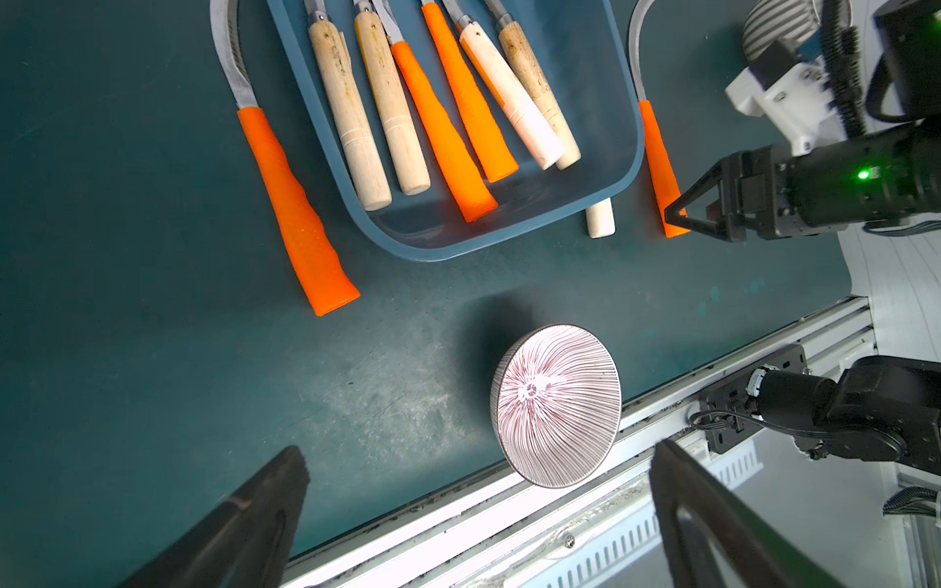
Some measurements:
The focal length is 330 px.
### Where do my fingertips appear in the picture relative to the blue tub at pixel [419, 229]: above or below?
below

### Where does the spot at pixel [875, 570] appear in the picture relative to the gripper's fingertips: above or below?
below

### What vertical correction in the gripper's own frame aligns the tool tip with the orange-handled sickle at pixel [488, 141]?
up 0.065 m

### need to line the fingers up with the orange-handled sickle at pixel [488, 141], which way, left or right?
right

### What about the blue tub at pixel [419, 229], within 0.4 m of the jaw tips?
yes

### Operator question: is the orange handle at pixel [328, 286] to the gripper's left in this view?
yes

